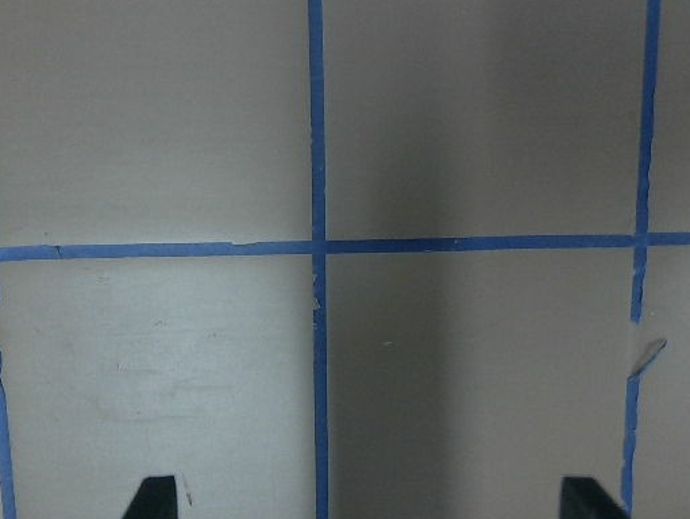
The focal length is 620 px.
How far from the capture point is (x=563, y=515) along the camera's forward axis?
146mm

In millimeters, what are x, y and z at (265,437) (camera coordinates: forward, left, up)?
(479, 62, -137)

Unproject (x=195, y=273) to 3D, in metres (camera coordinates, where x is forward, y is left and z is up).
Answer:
(0.459, 0.111, -0.011)

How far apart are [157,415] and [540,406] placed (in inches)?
11.67

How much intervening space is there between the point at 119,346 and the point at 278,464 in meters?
0.15

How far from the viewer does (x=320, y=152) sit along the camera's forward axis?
1.492ft

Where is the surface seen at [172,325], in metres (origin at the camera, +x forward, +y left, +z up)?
(0.463, 0.130, -0.049)

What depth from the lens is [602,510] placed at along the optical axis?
12.9 cm

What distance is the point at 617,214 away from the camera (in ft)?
1.57

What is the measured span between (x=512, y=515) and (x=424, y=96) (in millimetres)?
334

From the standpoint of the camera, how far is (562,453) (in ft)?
1.64

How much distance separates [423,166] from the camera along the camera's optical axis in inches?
18.17

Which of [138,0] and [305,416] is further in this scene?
[305,416]

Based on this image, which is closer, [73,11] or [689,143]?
[73,11]

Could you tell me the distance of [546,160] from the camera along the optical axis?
0.47 meters

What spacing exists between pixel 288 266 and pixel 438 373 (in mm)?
142

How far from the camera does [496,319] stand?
0.48 m

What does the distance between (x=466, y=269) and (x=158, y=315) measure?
0.766ft

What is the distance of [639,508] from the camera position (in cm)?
51.0

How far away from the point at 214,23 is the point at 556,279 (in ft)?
1.03
